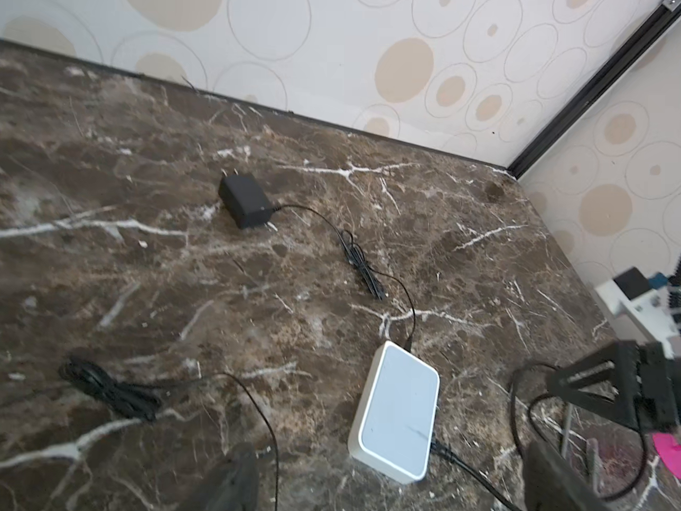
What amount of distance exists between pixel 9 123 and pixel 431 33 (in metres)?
0.516

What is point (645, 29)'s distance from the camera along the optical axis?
61.4cm

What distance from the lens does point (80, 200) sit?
0.339 m

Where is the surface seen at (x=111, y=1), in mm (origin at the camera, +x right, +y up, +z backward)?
(-243, 257, -426)

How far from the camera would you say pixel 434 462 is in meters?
0.331

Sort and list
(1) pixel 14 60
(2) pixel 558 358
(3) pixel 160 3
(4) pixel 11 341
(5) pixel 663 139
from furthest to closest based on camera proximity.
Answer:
(5) pixel 663 139, (2) pixel 558 358, (3) pixel 160 3, (1) pixel 14 60, (4) pixel 11 341

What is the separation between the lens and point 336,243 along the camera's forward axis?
438 millimetres

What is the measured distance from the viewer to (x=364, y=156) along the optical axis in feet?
1.861

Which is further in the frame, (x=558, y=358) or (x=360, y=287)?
(x=558, y=358)

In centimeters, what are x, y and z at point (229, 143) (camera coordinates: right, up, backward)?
(-13.1, 12.6, -45.5)

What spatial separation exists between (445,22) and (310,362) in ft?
1.666

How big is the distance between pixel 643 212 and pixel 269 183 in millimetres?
712

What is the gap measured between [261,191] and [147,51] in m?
0.236

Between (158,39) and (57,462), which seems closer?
(57,462)

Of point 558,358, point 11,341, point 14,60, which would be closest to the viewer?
point 11,341

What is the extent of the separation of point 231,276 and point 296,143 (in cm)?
23.1

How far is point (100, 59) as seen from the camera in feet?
1.526

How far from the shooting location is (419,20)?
52.4cm

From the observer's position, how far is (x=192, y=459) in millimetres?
263

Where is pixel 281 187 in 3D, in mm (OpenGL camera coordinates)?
(-68, 78, -452)

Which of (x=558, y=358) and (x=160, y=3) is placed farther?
(x=558, y=358)

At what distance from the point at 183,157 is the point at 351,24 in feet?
0.951

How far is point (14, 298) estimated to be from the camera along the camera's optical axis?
279mm
